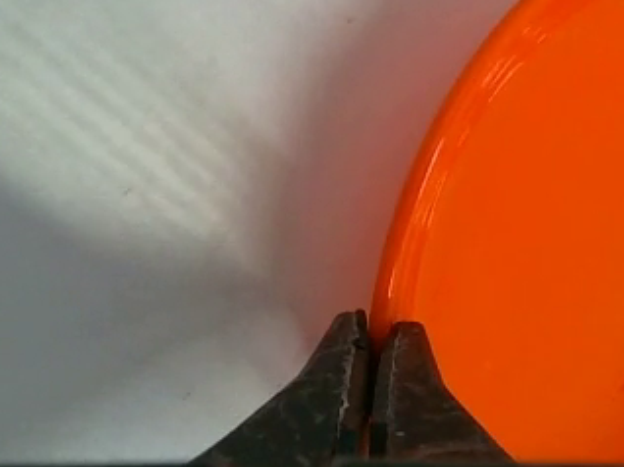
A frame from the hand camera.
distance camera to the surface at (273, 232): 15.6 cm.
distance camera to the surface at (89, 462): 14.8 cm.
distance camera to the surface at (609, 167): 18.6 cm.
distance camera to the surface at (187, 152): 14.5 cm.
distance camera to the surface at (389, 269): 14.3 cm.
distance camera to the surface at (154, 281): 14.7 cm.
